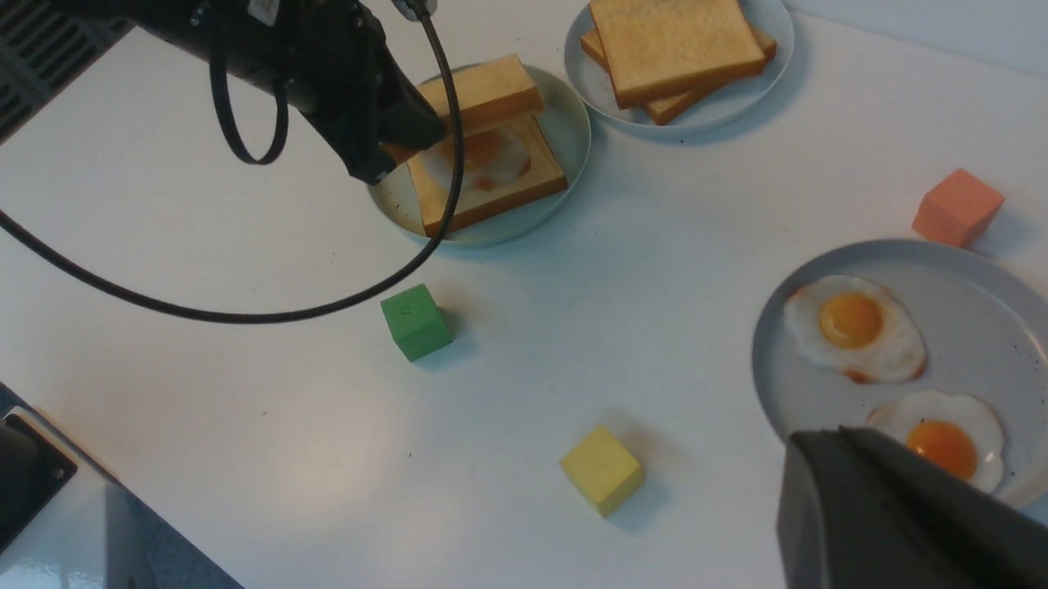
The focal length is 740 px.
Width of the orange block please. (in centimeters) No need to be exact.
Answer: 4 cm.
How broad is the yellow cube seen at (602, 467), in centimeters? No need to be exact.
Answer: 4 cm.
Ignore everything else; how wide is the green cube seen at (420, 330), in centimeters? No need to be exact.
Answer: 4 cm.
